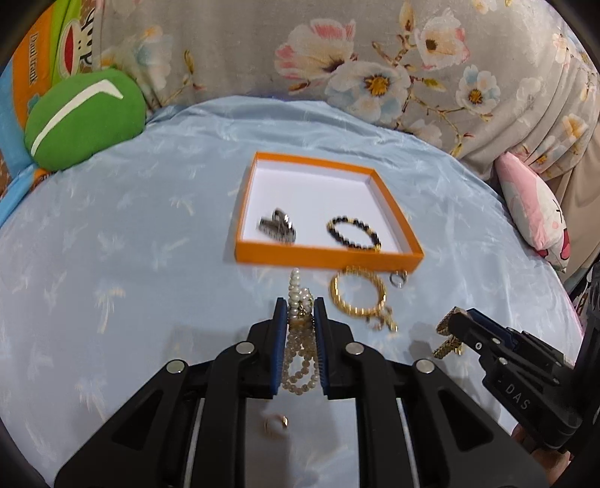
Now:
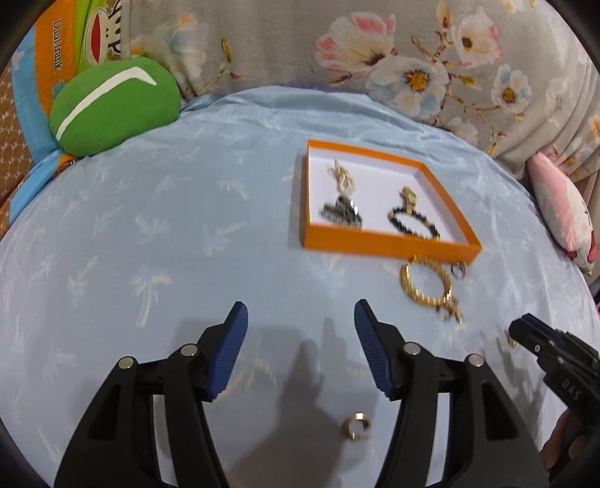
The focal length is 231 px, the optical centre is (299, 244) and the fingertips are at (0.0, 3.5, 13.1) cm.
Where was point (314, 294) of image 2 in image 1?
[242, 304]
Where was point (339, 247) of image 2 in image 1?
[269, 261]
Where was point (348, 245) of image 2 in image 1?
[279, 259]
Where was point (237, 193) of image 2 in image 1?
[185, 209]
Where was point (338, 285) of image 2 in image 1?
[265, 296]
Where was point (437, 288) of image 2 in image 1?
[370, 297]
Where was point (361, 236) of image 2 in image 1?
[291, 250]
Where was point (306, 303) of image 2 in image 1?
[234, 312]
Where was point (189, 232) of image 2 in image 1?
[140, 249]
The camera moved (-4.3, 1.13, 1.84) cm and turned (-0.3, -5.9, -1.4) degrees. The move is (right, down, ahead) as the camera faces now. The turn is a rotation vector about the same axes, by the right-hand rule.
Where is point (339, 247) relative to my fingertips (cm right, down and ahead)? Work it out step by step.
Match in image 1: (269, 261)
Lens distortion: small
With the camera's turn undone = (269, 261) rotated by (0.3, 5.9, 1.4) degrees = (293, 259)
Disparity in x = 293 - 339 = -46 px
Pixels from centre = 293 - 299 = -6 px
Depth = (focal length * move right - pixels from centre * move ahead) / disparity = (231 * (-4.3) - (-6) * 1.84) / (-46) = (-993.3 - (-11.04)) / (-46) = -982.26 / (-46) = 21.4 cm
Right of the camera = (x - centre x) * depth / focal length = (339 - 299) * 21.4 / 231 = 3.7 cm
Down from the camera = (y - centre y) * depth / focal length = (247 - 244) * 21.4 / 231 = 0.3 cm
Offset = (right, down, depth) - fingertips = (3.7, 0.3, 21.4) - (0.0, 3.5, 13.1) = (3.7, -3.2, 8.3) cm
Between the fingers? no
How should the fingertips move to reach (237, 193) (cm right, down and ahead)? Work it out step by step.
Match in image 1: (185, 209)
Lens distortion: too large to triangulate
Depth: about 26.1 cm
Right of the camera: about -7.3 cm
Down from the camera: about -6.0 cm
Offset = (right, down, depth) - fingertips = (-7.3, -6.0, 26.1) - (0.0, 3.5, 13.1) = (-7.3, -9.5, 13.0) cm
Between the fingers? no
